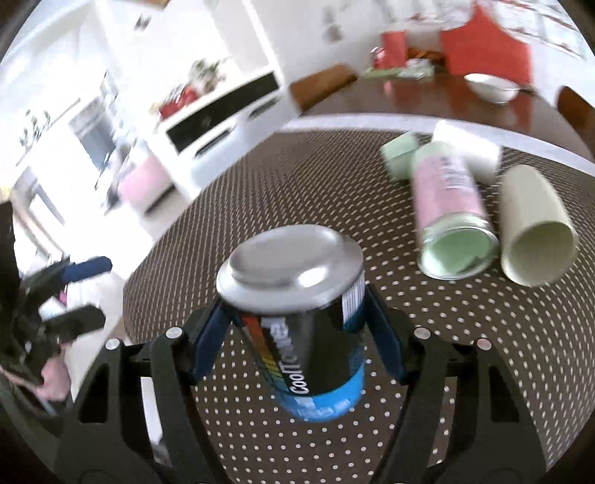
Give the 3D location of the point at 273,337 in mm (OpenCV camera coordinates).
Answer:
(-11, 44, 87)

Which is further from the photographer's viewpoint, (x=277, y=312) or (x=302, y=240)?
(x=302, y=240)

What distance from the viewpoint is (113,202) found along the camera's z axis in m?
2.512

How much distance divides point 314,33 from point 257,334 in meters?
1.492

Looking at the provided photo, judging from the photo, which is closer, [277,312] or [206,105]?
[277,312]

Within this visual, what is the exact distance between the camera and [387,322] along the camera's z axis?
89 millimetres

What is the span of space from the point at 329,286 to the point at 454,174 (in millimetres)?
180

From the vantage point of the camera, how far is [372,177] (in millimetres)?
318

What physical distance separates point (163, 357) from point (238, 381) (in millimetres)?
153

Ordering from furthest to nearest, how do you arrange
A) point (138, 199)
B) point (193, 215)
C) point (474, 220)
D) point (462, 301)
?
point (138, 199) > point (193, 215) > point (462, 301) > point (474, 220)

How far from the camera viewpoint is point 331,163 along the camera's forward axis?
1.244 ft

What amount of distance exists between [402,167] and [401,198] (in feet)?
0.133

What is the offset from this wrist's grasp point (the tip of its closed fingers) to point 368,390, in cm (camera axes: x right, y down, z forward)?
(5.4, 9.0, 1.4)

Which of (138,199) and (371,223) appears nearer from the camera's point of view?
(371,223)

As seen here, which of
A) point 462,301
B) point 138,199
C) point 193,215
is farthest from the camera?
point 138,199

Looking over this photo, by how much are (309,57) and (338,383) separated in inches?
60.78

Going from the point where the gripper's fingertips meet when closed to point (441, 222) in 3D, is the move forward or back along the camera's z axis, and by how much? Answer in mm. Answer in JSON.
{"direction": "forward", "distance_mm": 27}

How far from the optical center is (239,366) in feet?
0.628

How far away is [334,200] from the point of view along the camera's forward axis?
0.312 m

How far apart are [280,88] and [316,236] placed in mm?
1611

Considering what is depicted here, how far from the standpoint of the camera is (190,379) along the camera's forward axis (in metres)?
0.064

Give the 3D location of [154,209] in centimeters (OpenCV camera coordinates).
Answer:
(-180.6, -26.9, 245.5)

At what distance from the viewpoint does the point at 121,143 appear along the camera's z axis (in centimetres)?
274.2

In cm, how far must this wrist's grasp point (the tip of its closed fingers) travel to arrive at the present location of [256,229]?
21.0

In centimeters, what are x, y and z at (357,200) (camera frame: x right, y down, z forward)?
(7.8, -3.9, 29.5)

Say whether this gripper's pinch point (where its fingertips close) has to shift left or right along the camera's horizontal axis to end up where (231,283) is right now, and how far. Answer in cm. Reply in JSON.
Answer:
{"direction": "left", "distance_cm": 3.0}

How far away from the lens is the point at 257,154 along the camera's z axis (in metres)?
0.514
